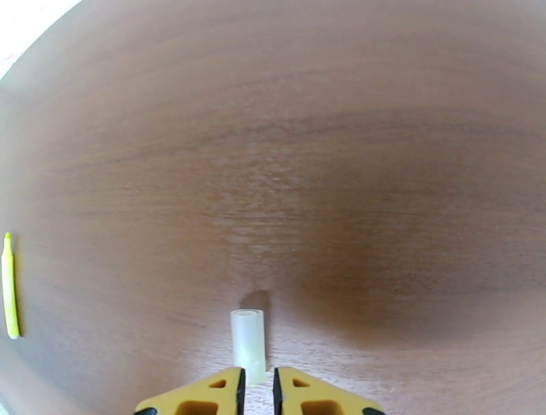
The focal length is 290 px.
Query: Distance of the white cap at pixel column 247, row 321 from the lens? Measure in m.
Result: About 0.127 m
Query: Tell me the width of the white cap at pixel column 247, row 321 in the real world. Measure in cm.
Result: About 1.5 cm
